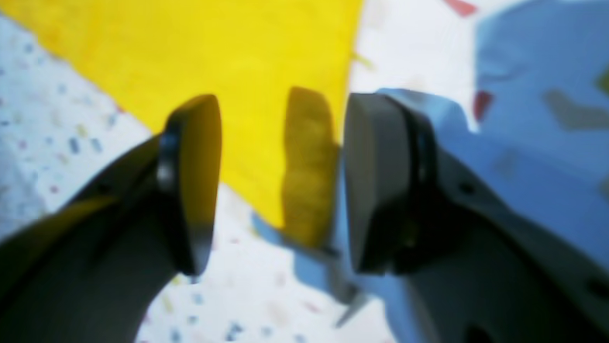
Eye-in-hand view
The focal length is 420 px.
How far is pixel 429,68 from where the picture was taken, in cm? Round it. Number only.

11

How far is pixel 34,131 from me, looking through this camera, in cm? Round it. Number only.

34

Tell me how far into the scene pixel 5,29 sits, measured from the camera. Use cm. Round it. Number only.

33

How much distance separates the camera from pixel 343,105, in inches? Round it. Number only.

5

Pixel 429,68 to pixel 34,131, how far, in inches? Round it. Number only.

14

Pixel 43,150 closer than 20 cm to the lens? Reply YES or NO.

NO.

